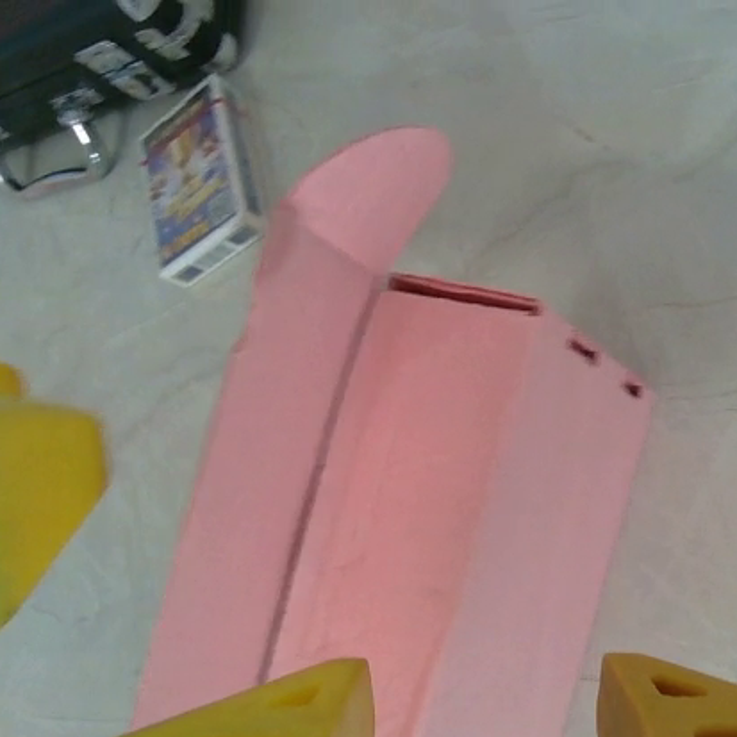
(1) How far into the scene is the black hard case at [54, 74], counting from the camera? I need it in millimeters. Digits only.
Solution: 369
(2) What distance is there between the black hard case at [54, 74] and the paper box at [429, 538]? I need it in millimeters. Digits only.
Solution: 375
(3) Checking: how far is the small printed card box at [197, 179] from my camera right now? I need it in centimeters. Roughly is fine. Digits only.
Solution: 34
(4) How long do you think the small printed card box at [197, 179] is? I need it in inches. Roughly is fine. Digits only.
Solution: 4
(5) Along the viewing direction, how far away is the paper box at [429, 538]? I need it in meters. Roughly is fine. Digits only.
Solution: 0.15
